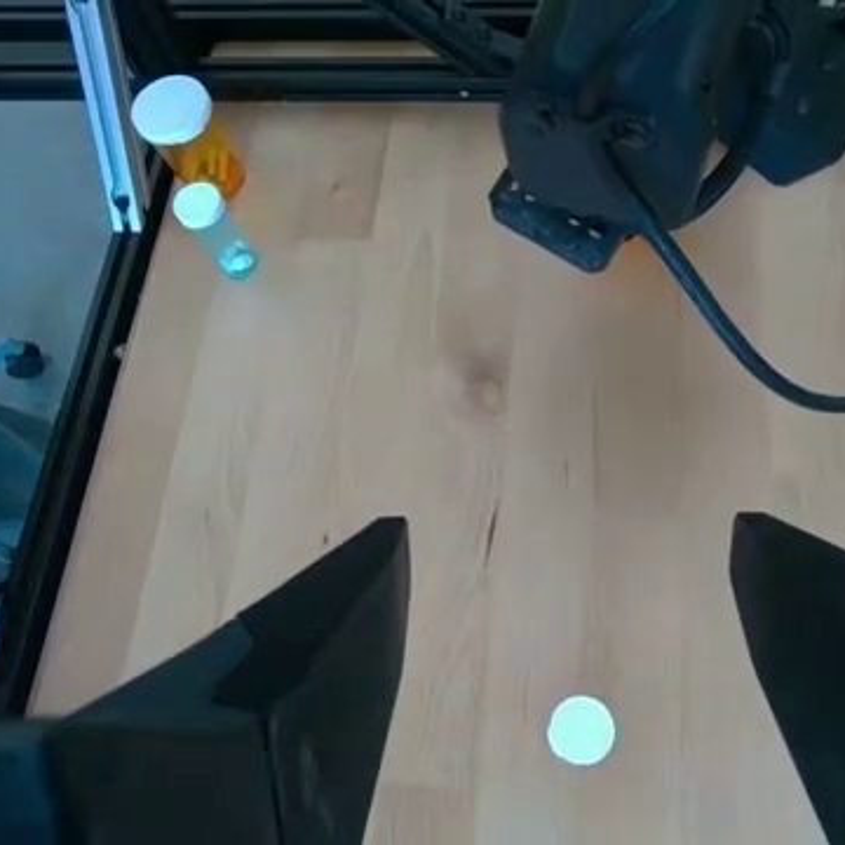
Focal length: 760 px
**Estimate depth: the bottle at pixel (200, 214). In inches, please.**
about 16.4 in

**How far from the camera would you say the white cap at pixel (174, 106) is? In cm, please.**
about 43.5 cm

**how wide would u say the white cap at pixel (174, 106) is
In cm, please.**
about 4.6 cm

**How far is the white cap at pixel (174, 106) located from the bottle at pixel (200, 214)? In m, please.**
about 0.075 m

